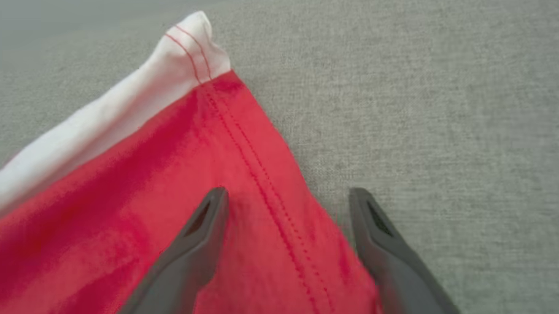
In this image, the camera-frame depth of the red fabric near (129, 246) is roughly 0.11 m.
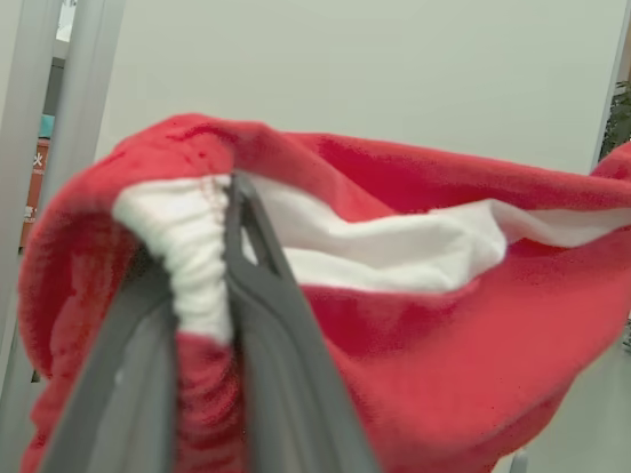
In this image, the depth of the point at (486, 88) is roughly 0.81 m.
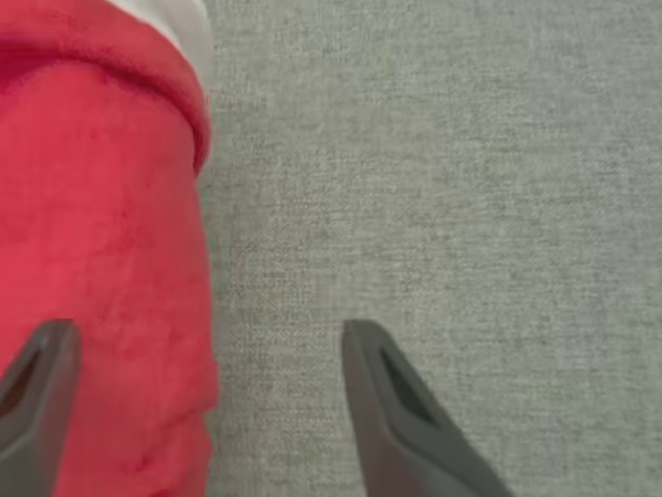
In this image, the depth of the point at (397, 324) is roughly 0.16 m.
